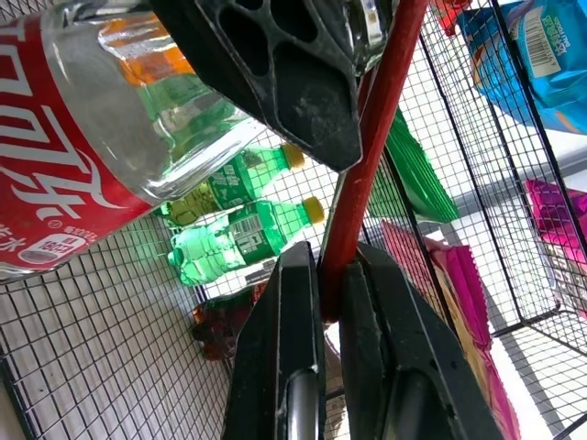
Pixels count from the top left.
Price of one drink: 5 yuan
Q1. What's the camera depth reading for the spot at 168,226? Use a full sentence.
A1. From where the picture was taken, the spot at 168,226 is about 0.371 m away.

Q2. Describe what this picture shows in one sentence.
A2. A black gripper reaches over wire mesh baskets holding drink bottles and colorful snack packets, with a red strip running between its jaws.

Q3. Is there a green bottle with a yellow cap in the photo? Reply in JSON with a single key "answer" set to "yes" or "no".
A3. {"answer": "yes"}

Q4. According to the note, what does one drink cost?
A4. 5 yuan

Q5. Camera-to-spot at 262,372 range? Use a full sentence.
A5. As far as I can tell, the spot at 262,372 is 0.061 m from the camera.

Q6. Which sits in front relative to the camera, the spot at 270,154 or the point near 37,210? Use a full sentence.
A6. Looking at the spot at 270,154 and the point near 37,210, the camera sits closer to the point near 37,210.

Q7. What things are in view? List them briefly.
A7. bottles, snack packets, wire baskets, gripper, red strip

Q8. Please tell me the depth of the spot at 504,412 as seen from the camera. Use a full sentence.
A8. From where the picture was taken, the spot at 504,412 is about 0.210 m away.

